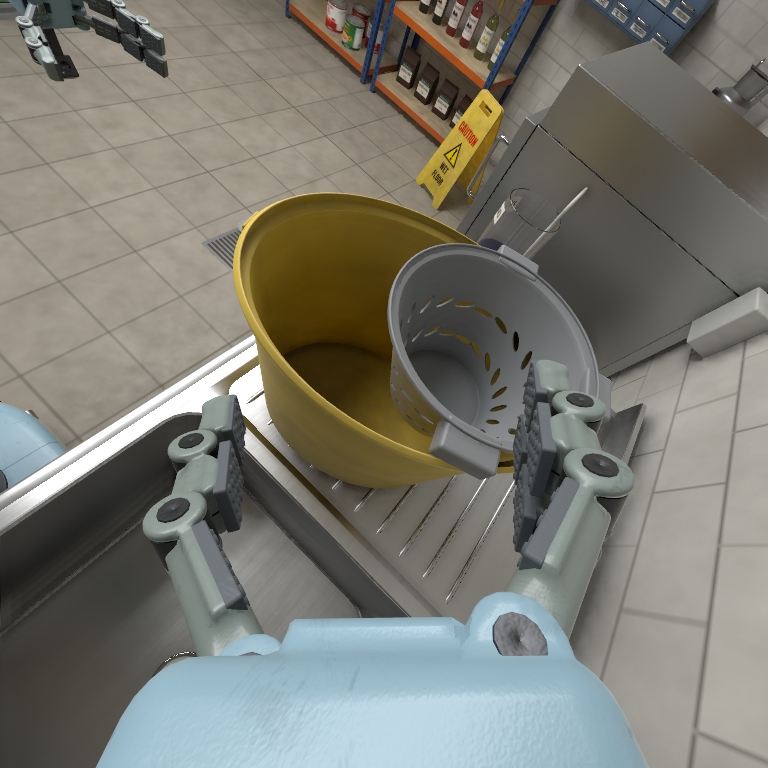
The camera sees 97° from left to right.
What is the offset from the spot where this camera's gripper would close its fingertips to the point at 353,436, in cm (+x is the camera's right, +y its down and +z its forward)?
(-2.5, 3.5, 15.1)

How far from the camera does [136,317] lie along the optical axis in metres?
1.392

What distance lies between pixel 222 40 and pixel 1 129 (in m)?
1.619

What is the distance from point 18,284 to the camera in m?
1.301

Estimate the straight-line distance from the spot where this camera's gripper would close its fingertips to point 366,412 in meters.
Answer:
0.410

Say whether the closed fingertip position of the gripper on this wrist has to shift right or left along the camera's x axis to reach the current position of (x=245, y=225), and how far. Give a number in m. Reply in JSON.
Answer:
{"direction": "left", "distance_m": 0.124}

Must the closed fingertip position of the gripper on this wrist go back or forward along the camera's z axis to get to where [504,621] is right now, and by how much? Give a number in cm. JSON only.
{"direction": "back", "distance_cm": 9.3}

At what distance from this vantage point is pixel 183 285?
151.7cm

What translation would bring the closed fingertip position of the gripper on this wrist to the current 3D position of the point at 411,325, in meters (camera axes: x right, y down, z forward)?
(0.033, -0.078, 0.245)

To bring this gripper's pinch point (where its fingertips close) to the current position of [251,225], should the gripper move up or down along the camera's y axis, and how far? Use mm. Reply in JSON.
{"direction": "up", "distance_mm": 152}

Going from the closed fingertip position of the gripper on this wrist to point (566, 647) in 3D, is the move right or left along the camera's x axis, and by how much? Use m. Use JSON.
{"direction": "right", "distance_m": 0.028}

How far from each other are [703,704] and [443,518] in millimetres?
307

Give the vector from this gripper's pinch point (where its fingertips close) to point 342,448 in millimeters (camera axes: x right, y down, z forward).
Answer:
(-41, 55, 199)

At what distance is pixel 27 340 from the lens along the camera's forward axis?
123.3 centimetres

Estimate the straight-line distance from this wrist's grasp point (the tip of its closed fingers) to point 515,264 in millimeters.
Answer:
302

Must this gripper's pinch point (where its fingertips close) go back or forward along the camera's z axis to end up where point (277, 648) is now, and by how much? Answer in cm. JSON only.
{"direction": "back", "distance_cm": 8.4}

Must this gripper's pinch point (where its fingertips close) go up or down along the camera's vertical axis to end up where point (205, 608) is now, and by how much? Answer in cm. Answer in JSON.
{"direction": "down", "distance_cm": 3.6}

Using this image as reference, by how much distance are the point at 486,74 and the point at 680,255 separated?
240.8 cm

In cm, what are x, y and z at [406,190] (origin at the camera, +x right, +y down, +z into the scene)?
(15.5, -133.5, 233.9)

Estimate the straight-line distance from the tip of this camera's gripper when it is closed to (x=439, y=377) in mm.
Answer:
302
